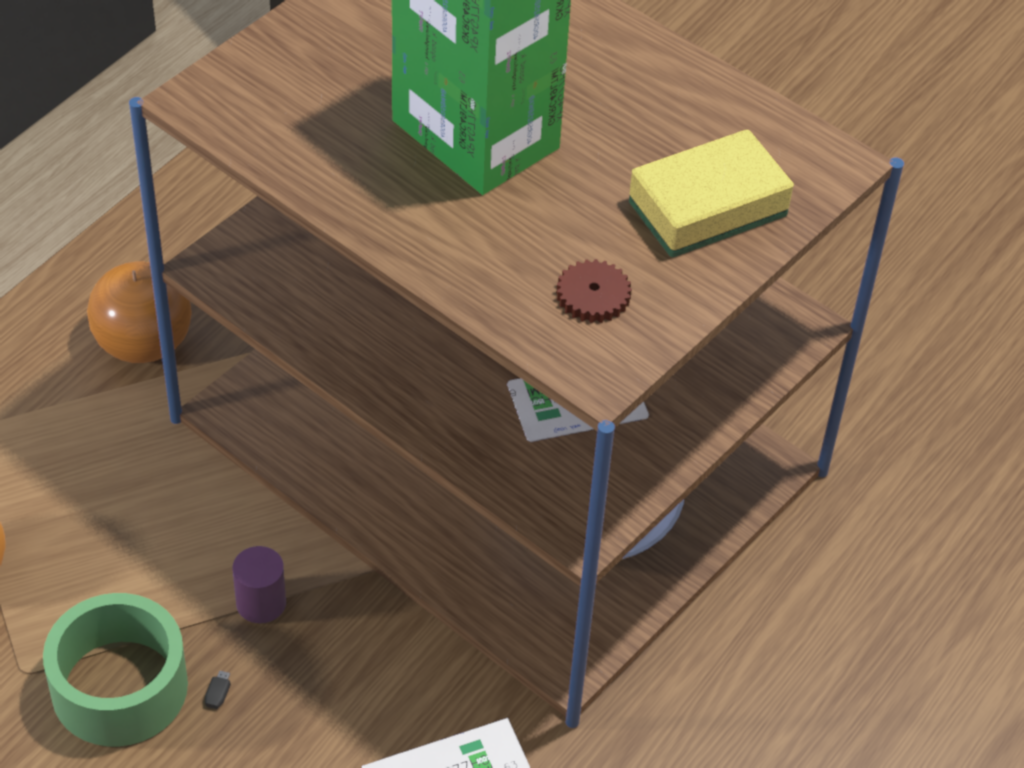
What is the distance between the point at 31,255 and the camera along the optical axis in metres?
2.903

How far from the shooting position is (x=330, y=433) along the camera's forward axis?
5.526ft

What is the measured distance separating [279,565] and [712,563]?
12.50 inches

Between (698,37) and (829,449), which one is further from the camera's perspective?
(698,37)

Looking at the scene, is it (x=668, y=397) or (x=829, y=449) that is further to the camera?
(x=829, y=449)

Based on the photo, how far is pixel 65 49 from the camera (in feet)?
9.939

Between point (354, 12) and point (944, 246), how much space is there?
1.965 feet

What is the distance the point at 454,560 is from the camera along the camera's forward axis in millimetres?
1614

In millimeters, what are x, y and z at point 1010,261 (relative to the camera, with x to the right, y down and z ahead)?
(417, -102, 1843)

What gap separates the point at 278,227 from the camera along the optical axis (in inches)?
62.91

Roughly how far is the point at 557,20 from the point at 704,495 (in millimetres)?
459

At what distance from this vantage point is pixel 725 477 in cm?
167.2

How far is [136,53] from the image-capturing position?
3159 millimetres

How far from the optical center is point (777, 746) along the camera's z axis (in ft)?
5.048

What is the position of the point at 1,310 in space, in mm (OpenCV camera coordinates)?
(-409, -59, 1766)

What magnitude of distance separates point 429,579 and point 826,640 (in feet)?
0.954

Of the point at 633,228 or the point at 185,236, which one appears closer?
the point at 633,228
